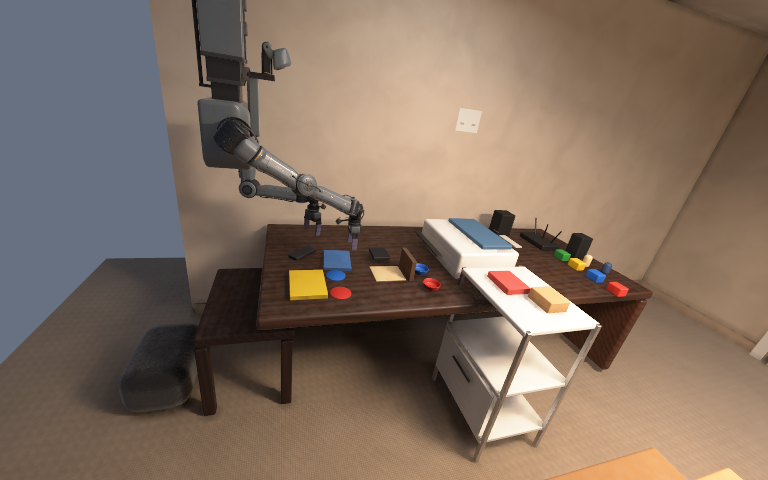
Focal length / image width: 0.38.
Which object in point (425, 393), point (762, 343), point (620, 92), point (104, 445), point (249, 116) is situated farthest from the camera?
point (762, 343)

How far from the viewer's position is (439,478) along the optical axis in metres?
1.581

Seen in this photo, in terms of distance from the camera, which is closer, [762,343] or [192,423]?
[192,423]

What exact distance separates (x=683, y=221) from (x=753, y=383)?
1713 mm

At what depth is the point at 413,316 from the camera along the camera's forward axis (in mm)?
1576

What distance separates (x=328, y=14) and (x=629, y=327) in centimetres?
286.9

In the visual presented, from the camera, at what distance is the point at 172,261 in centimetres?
301.3

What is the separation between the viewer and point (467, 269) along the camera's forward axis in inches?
69.60

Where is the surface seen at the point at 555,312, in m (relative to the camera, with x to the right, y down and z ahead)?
(0.814, 0.344, 1.480)

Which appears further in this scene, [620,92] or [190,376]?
[620,92]

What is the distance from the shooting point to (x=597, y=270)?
7.065ft

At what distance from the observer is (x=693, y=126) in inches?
119.74

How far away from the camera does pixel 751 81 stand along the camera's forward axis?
299.9 centimetres

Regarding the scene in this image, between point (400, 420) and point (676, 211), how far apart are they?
3.890m

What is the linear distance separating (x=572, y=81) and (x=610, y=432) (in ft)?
8.265

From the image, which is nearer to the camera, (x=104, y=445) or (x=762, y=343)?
(x=104, y=445)

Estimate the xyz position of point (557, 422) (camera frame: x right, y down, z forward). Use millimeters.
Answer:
(1098, 1155, 1974)

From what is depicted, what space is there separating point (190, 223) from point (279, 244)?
685 mm

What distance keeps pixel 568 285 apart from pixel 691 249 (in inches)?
103.31

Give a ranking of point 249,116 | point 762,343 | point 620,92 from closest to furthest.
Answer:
point 249,116, point 620,92, point 762,343

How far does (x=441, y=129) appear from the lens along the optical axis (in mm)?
2339

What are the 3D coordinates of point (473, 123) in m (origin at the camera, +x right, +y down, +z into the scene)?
(0.686, -0.893, 2.390)

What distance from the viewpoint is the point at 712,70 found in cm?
281.1
